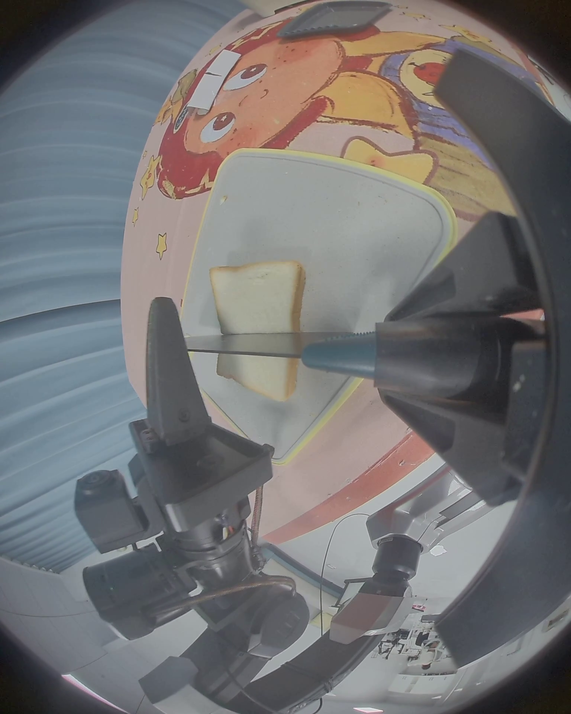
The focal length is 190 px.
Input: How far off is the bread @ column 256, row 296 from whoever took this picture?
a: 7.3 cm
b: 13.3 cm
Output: b
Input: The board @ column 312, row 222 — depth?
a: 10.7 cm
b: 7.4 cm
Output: a
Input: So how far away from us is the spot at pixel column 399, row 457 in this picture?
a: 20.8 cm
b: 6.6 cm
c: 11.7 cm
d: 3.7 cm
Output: c
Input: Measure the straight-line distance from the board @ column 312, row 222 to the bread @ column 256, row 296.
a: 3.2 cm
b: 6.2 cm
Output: b
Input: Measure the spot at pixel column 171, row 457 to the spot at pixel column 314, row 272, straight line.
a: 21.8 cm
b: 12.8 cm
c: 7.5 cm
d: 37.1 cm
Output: b
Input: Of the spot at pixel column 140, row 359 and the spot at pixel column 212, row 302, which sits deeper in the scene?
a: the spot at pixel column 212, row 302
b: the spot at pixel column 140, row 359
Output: b
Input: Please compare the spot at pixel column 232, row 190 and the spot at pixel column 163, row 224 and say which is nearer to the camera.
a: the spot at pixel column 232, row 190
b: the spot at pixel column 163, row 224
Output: a
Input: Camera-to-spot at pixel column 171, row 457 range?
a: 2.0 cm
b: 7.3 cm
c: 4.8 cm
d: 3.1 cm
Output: b
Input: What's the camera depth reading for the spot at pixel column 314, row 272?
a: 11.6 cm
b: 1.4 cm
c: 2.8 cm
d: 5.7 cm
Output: a
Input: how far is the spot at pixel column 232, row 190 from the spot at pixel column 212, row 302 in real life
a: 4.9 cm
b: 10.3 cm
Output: b
